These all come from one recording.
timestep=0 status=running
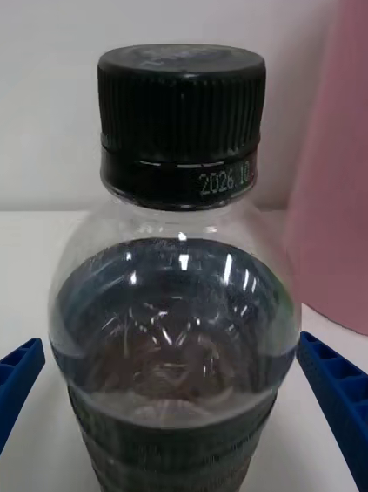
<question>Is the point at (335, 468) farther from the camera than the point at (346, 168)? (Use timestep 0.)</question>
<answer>nope</answer>
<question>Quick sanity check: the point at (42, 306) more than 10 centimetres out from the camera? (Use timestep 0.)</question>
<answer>yep</answer>
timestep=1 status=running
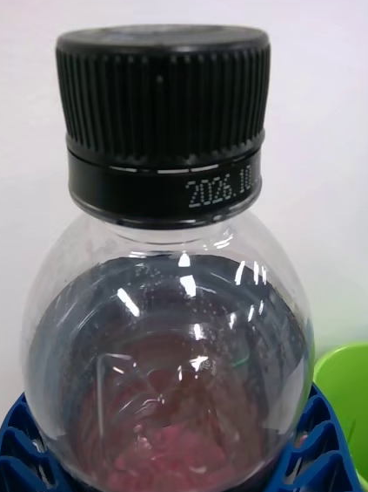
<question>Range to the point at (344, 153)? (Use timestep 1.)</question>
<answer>24.0 centimetres</answer>
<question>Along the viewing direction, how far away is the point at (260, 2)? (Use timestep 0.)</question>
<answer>25.7 centimetres</answer>
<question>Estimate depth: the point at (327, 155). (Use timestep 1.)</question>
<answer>23.5 centimetres</answer>
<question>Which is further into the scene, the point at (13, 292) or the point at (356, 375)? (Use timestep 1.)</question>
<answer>the point at (356, 375)</answer>
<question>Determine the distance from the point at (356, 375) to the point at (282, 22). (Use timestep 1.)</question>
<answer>29.2 centimetres</answer>
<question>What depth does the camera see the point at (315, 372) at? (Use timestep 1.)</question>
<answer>28.3 centimetres</answer>
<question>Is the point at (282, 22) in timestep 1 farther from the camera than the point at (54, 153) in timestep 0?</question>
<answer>nope</answer>
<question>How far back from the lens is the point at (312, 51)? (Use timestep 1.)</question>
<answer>20.3 centimetres</answer>
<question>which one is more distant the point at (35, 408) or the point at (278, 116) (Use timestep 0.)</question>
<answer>the point at (278, 116)</answer>
